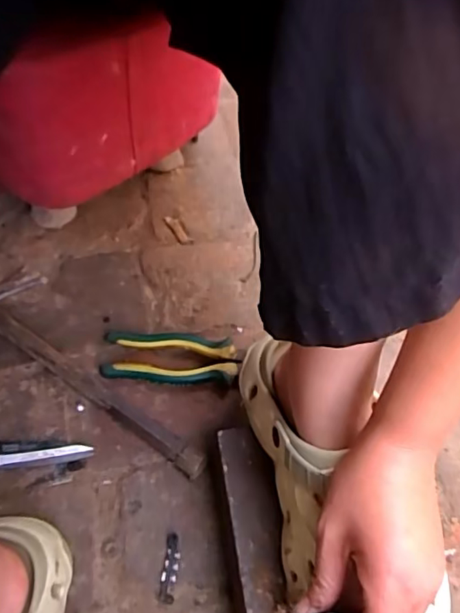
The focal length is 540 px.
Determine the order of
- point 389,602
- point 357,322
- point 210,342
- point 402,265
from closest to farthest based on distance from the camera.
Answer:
point 402,265
point 357,322
point 389,602
point 210,342

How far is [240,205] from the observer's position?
0.656m

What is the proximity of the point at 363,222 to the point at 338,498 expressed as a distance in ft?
0.568

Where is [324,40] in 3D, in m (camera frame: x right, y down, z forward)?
(0.030, -0.085, 0.176)

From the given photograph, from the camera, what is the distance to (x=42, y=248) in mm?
599

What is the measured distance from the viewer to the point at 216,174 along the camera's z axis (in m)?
0.679

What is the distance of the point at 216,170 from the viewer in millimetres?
683

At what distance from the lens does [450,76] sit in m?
0.164

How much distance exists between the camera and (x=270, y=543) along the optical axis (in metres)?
0.403

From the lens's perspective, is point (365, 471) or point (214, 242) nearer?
point (365, 471)

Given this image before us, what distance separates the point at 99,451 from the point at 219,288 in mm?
212

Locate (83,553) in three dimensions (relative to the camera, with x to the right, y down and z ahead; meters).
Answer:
(-0.121, 0.203, 0.446)

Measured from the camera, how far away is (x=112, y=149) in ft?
1.722

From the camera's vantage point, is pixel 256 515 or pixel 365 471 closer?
pixel 365 471

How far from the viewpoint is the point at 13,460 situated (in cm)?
46.6

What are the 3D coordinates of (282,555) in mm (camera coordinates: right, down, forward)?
(39, 185, 396)

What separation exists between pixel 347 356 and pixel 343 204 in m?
0.144

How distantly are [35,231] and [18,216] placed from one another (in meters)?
0.028

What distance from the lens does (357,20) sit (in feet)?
0.556

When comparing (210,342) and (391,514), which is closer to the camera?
(391,514)

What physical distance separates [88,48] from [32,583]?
0.410m

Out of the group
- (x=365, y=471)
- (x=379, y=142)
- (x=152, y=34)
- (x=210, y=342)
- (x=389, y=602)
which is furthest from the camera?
(x=210, y=342)

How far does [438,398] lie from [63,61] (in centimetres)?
37.4
